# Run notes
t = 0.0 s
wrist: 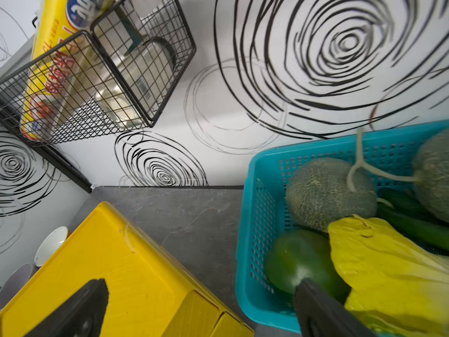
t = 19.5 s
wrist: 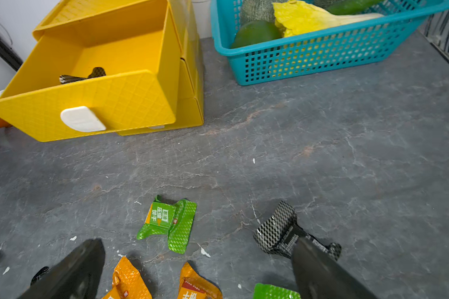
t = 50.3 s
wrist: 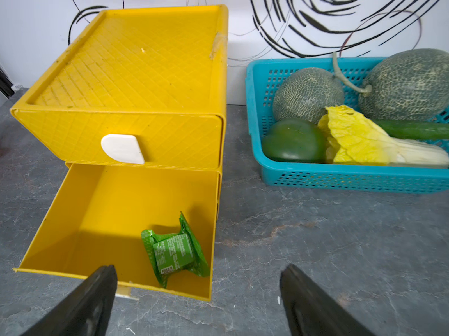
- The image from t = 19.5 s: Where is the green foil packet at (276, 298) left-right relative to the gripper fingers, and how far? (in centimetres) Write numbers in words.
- eight centimetres to the right
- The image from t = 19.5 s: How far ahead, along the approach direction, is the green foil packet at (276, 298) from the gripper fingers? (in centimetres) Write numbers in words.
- six centimetres
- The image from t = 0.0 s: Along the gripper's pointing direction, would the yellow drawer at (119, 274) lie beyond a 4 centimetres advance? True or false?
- true
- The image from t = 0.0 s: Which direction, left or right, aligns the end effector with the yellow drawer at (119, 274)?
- left
